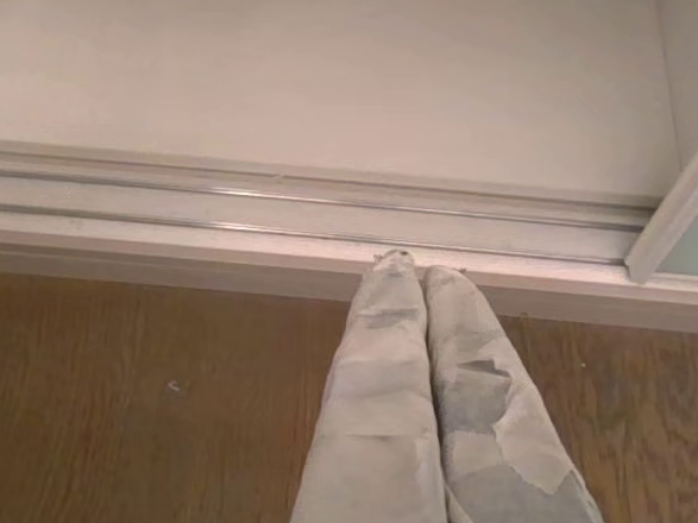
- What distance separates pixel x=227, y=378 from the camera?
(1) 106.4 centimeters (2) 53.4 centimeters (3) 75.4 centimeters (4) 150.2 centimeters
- (3) 75.4 centimeters
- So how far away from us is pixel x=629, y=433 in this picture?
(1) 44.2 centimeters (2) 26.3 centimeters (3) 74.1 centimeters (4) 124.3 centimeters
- (3) 74.1 centimeters
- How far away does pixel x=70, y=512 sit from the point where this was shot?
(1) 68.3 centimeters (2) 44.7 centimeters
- (1) 68.3 centimeters
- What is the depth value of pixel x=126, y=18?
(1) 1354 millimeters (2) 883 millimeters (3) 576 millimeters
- (2) 883 millimeters
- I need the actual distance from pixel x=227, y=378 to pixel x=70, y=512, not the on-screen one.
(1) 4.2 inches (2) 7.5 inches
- (2) 7.5 inches
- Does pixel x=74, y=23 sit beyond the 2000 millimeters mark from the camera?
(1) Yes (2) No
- (2) No
